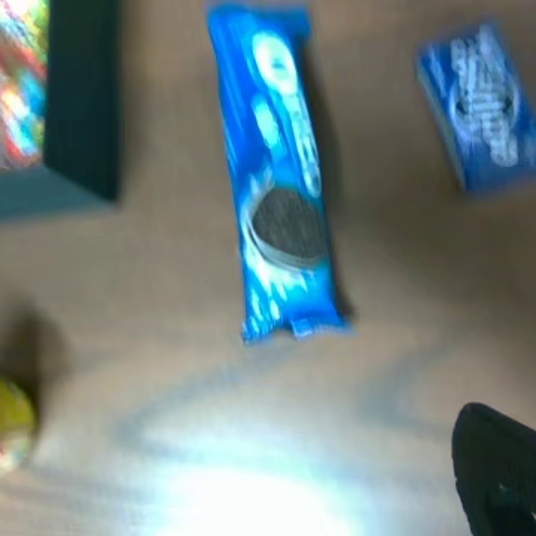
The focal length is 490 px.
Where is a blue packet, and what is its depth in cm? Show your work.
Location: (258, 36)
Edge pixels: (231, 174), (318, 165)
Span in the image = sqrt((318 - 231)^2 + (174 - 165)^2) = 87 px
Physical span ≈ 4.5 cm
Depth = focal length * physical span / span in the image = 490 * 4.5 / 87 = 25.3 cm
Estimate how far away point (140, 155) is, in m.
0.305
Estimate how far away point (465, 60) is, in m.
0.236
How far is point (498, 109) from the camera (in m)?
0.228
